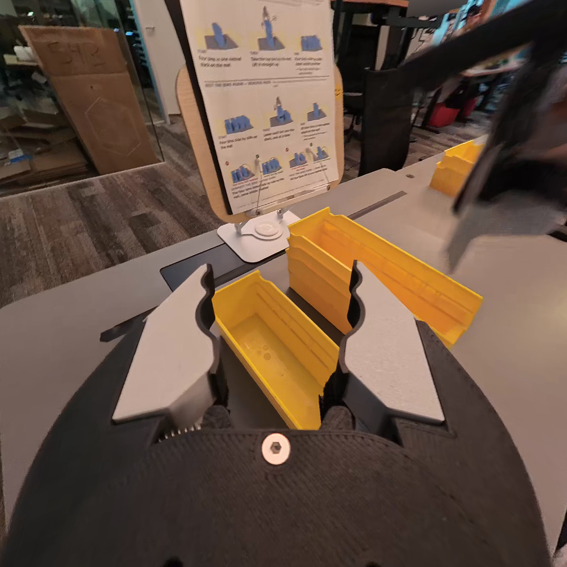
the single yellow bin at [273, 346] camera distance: 16.4 inches
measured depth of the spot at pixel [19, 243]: 62.0 inches
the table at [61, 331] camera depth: 16.2 inches
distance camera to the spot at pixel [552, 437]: 13.8 inches
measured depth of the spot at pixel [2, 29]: 96.9 inches
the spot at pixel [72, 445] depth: 2.2 inches
